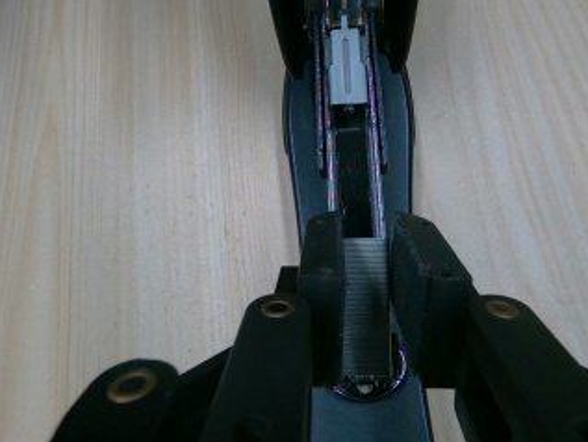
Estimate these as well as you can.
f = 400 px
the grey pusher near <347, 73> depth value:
13.3 cm
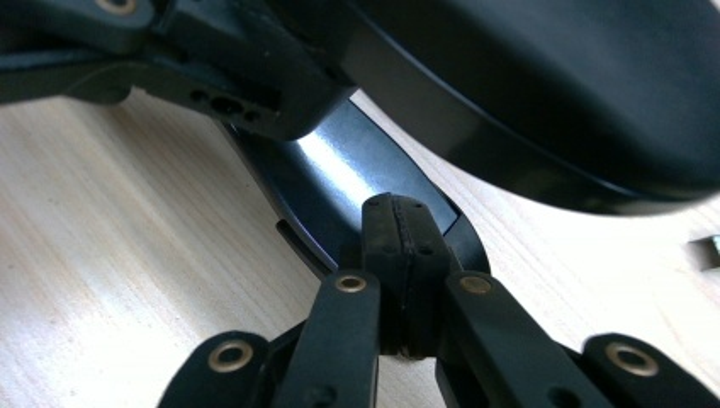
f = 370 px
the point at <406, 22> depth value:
3.9 cm
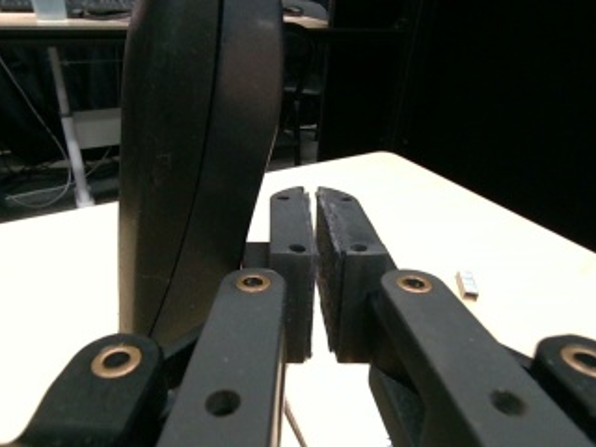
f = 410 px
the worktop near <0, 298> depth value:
33.3 cm
